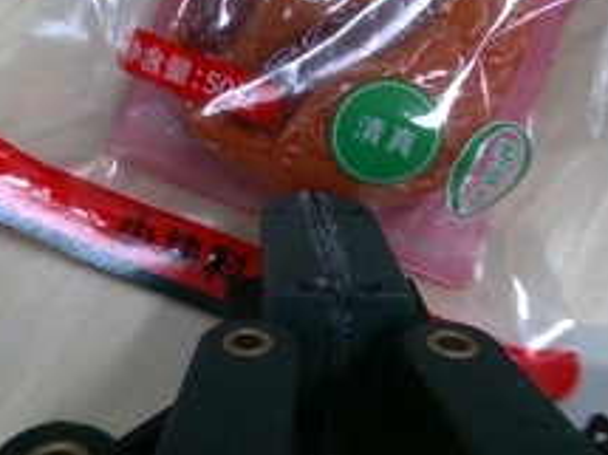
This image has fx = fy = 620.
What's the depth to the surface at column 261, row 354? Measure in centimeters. 7
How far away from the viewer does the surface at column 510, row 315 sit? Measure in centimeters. 12
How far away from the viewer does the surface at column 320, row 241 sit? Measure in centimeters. 8
